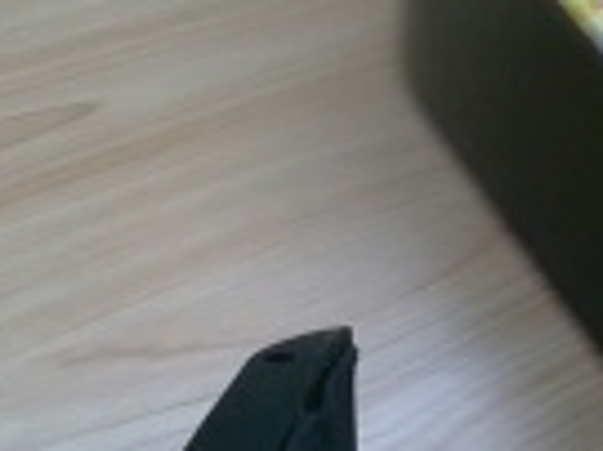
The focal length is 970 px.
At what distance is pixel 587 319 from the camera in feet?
0.607

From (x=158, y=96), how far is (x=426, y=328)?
0.270 ft

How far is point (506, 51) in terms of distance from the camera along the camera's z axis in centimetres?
17.5

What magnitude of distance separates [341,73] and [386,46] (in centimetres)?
1.4

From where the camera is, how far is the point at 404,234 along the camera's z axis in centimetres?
20.6

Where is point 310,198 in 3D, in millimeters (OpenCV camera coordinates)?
(3, -5, 212)

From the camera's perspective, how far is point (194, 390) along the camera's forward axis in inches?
7.35

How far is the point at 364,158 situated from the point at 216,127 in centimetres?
3.3

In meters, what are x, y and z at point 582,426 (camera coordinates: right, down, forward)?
(0.054, 0.039, 0.178)

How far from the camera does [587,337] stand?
188 millimetres

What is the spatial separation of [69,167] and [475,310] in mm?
91

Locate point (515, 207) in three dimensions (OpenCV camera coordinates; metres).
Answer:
(0.044, -0.004, 0.196)

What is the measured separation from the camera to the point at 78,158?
22.0 centimetres

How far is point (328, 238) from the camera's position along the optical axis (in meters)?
0.206

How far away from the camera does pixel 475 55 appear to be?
0.613 feet

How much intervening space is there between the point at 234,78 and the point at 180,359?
72 millimetres

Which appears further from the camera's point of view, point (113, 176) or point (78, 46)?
point (78, 46)

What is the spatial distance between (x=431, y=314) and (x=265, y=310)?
0.033 meters

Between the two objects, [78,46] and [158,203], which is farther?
[78,46]

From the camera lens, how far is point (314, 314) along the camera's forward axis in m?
0.195
